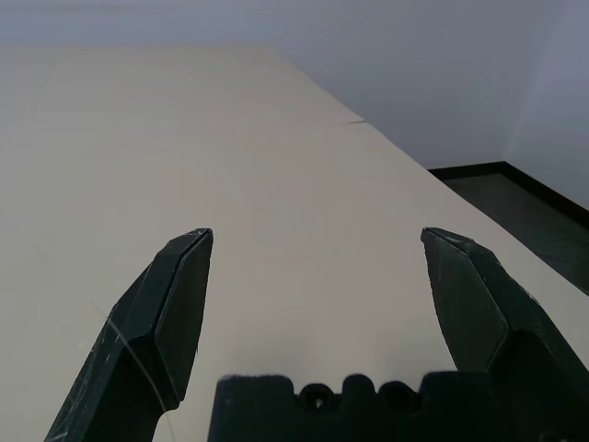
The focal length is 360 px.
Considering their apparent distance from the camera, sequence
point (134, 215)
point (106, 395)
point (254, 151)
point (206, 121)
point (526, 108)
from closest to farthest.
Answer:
point (106, 395)
point (134, 215)
point (254, 151)
point (206, 121)
point (526, 108)

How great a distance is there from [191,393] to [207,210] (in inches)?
6.33

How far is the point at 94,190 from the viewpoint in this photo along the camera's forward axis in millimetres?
325

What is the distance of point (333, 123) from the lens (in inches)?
19.18

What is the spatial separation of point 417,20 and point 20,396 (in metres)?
1.342

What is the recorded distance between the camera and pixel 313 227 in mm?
290

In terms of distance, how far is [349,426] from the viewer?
0.182 ft

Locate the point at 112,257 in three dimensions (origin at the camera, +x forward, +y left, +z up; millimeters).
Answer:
(253, 123, -26)

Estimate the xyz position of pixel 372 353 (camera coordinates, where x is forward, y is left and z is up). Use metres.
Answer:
(0.197, -0.045, -0.072)

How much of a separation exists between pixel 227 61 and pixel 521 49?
1.231m

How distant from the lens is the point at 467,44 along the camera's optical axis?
4.217 feet

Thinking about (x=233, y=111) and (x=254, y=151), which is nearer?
(x=254, y=151)

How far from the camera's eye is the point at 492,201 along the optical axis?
169.1 cm

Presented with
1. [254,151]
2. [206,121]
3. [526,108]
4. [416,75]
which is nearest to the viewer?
[254,151]

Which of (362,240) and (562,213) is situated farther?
(562,213)

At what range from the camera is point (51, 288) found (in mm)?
227

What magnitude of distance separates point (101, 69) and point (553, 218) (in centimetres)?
178.3

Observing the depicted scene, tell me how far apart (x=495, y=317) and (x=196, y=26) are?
3.370ft

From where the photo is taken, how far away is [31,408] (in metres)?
0.167

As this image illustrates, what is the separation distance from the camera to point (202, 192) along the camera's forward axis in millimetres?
328

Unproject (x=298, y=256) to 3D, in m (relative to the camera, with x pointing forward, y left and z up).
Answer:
(0.261, -0.007, -0.026)

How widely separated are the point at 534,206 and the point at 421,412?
6.384 ft
